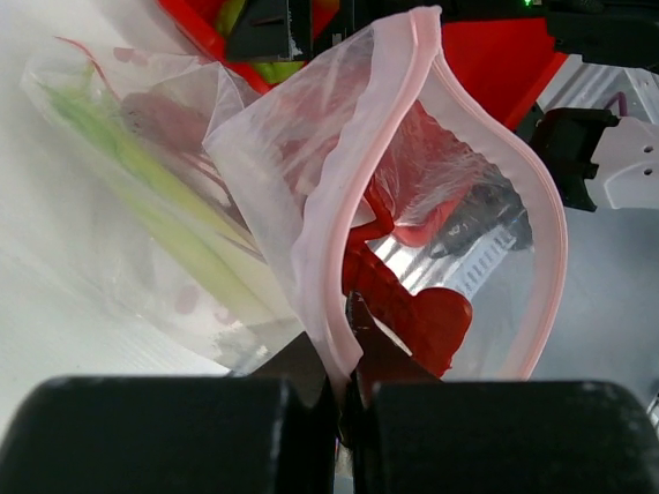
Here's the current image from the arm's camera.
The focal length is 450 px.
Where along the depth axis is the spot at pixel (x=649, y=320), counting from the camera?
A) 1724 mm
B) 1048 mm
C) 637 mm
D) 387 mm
C)
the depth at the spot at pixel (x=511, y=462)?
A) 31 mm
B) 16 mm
A)
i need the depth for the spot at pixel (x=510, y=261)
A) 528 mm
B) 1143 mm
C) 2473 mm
A)
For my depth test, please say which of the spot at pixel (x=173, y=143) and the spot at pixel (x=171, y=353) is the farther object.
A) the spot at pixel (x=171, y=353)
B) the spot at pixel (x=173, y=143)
A)
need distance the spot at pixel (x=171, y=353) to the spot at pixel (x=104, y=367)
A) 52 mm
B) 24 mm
A)
